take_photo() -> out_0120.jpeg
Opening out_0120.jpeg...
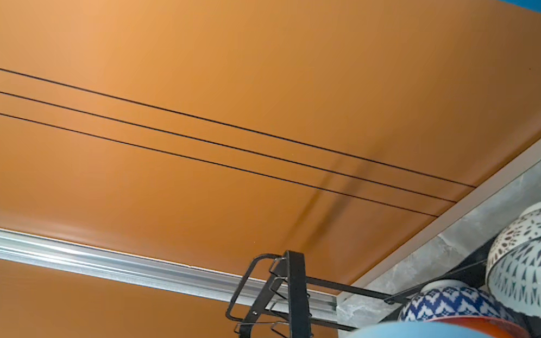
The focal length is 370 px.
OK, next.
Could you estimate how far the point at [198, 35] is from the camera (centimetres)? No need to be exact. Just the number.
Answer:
38
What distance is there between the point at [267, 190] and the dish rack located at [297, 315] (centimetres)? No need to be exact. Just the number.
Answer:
25
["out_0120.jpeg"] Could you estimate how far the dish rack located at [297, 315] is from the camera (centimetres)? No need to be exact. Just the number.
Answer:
33
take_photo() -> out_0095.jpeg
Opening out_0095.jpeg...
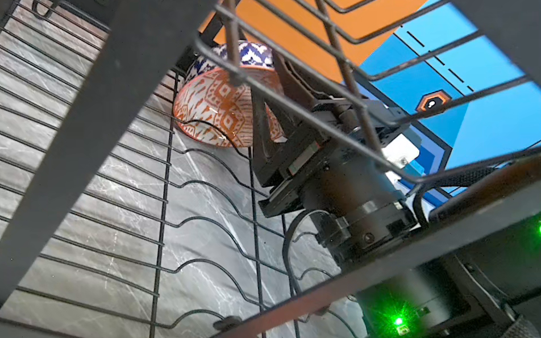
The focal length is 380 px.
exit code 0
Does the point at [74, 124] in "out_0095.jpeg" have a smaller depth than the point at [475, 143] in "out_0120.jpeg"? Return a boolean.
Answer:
true
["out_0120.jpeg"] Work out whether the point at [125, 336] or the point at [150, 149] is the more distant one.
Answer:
point at [125, 336]
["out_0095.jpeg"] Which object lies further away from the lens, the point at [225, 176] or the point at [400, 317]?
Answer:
point at [225, 176]
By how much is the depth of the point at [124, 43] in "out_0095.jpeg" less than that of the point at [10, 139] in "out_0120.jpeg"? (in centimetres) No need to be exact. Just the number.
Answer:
42
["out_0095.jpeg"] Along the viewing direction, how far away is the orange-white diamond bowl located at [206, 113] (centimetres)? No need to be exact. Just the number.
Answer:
37
